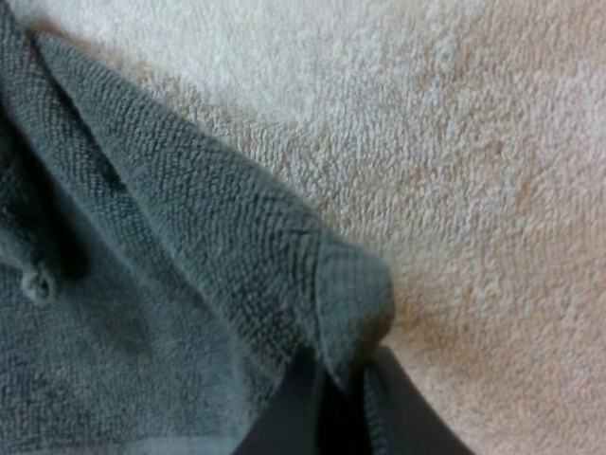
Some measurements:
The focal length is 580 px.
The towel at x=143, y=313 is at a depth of 18 centimetres.
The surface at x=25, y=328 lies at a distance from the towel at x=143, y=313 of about 4 centimetres.
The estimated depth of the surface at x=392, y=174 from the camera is 21 centimetres.
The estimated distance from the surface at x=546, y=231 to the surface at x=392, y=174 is 6 centimetres.
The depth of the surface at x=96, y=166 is 17 centimetres.
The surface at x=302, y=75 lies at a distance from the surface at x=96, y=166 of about 8 centimetres.
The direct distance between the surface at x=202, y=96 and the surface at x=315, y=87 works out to 4 centimetres.
